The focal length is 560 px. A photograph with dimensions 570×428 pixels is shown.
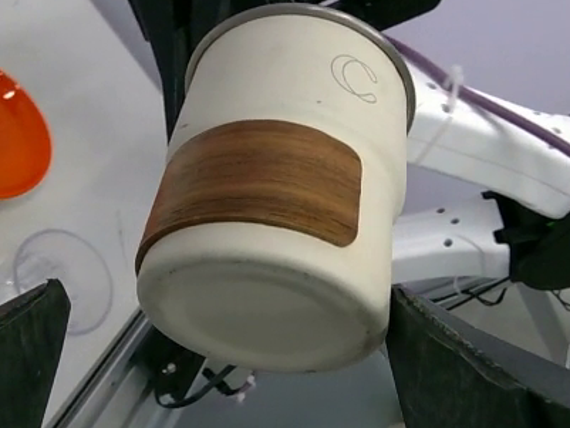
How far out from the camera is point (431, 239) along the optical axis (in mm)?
476

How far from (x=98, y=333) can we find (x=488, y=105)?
1.263 feet

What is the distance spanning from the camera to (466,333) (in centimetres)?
10.7

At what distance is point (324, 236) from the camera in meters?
0.124

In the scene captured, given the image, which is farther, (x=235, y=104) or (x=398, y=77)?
(x=398, y=77)

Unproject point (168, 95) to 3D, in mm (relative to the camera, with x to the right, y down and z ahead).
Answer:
(-44, -44, 207)

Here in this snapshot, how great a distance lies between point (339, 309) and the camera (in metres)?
0.128

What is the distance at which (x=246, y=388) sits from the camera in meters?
0.636

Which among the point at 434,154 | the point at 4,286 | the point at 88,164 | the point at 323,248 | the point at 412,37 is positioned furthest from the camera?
the point at 412,37

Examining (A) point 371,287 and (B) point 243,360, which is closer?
(A) point 371,287

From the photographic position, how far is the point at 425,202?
0.793 metres

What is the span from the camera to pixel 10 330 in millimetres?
112

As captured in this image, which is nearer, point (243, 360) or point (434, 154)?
point (243, 360)

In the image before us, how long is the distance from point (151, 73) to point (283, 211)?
2.305 feet

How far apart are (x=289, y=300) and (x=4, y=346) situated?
2.43 inches

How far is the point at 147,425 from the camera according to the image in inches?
20.07

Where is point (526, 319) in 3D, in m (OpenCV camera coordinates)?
(0.343, 0.150, 0.810)

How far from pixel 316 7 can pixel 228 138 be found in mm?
54

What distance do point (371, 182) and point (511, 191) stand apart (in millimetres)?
315

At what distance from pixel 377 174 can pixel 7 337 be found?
0.312 feet

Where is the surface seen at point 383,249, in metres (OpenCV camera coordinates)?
(0.024, 0.009, 0.139)

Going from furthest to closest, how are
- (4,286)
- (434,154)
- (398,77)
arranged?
(4,286)
(434,154)
(398,77)

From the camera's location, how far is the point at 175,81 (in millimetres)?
205
